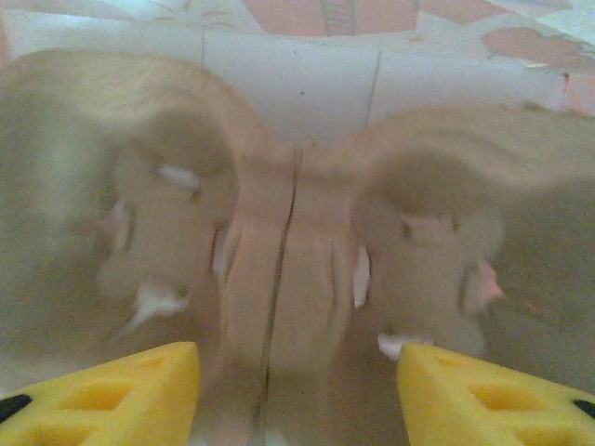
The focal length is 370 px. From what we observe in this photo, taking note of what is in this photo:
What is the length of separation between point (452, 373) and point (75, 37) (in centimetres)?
15.6

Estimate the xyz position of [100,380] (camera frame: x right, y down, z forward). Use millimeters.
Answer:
(-37, 30, 70)

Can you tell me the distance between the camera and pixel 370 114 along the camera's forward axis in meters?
0.14

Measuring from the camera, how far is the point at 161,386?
0.07 metres

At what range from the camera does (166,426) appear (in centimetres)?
7.3

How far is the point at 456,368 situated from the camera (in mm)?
75

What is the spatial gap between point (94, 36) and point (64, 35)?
10 mm

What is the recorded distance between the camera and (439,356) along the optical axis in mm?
81

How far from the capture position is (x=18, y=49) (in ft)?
0.43

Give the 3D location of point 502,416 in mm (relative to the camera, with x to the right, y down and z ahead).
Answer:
(34, 31, 58)

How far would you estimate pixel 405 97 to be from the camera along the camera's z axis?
5.58 inches

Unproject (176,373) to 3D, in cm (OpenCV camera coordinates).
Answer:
(-2.5, 3.2, 7.8)

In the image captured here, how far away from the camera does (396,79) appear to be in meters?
0.14

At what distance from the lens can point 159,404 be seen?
0.07 m
